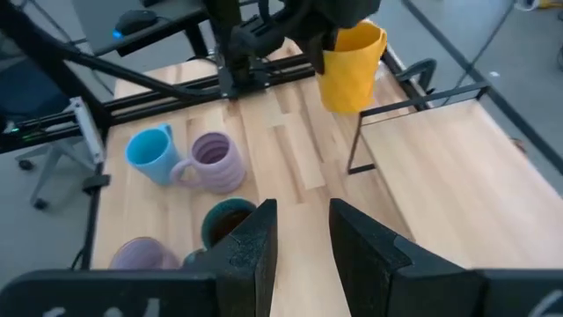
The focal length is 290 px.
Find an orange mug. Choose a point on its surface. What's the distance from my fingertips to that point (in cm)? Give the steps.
Where the fingertips would meet: pixel (306, 208), depth: about 10.9 cm
Orange mug: pixel (351, 65), depth: about 34.1 cm
Ahead = object depth - fingertip depth = 34.1 - 10.9 = 23.2 cm
Right of the fingertips: about 7.7 cm
Down from the fingertips: about -13.1 cm
Distance = sqrt(ahead^2 + right^2 + down^2) = sqrt(23.2^2 + 7.7^2 + (-13.1)^2) = 27.7 cm
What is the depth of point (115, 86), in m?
0.786
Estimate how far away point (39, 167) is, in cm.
174.7
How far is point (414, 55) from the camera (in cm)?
196.1
